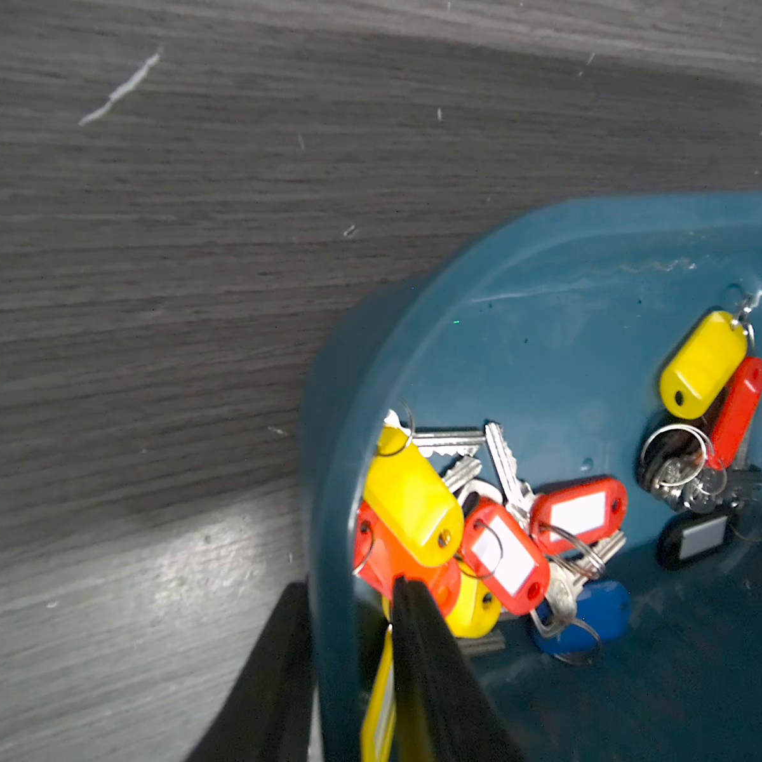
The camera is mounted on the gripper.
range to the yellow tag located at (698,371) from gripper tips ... 151 millimeters
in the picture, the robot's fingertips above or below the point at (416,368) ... below
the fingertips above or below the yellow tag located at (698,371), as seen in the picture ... below
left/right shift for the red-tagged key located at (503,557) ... right 50 millimeters
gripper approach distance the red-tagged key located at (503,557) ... 31 millimeters
